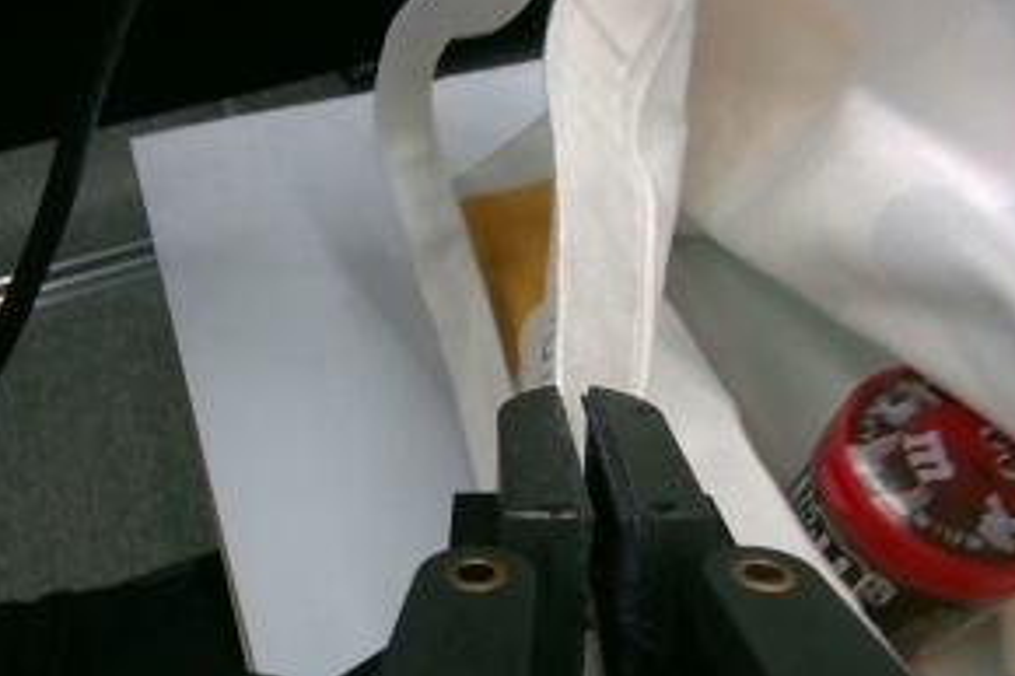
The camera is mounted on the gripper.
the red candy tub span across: 5.5 centimetres
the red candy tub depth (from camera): 18.7 centimetres
